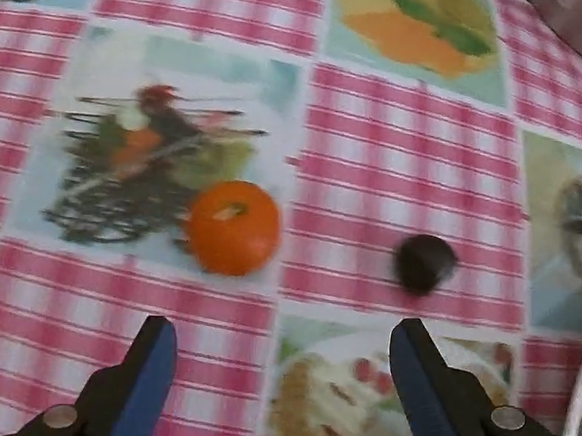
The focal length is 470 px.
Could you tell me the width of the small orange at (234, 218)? 0.035 m
